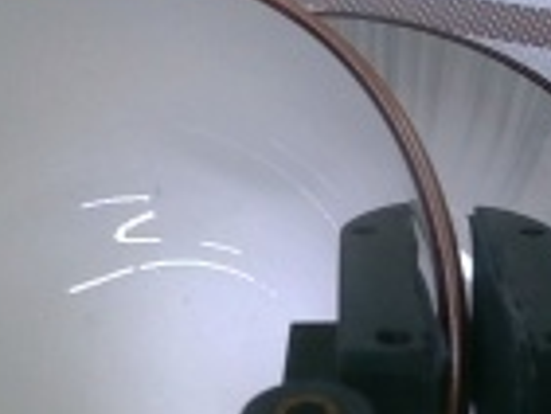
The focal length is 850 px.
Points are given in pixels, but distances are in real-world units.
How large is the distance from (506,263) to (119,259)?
11.1 cm

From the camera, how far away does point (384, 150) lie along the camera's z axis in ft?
0.44

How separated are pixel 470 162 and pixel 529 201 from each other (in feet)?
0.05

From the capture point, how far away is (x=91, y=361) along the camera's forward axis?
186mm

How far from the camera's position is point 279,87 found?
5.98 inches

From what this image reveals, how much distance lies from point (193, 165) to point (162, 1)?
0.110 ft

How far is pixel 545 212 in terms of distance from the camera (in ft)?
0.49

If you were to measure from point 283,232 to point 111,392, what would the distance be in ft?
0.17

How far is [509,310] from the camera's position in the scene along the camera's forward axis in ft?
0.27

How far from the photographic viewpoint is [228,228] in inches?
6.97

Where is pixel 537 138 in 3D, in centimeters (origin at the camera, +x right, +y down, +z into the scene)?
(4.8, -1.2, 15.0)

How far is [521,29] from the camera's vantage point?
19.7 cm

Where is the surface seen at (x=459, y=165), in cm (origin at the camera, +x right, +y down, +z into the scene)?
(3.6, -0.8, 16.4)

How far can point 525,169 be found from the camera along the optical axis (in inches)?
6.00

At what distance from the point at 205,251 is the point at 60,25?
0.05 metres

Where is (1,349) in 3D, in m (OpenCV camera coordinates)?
(-0.057, 0.030, 0.187)

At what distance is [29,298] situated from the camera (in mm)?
187

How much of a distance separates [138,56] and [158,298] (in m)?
0.05
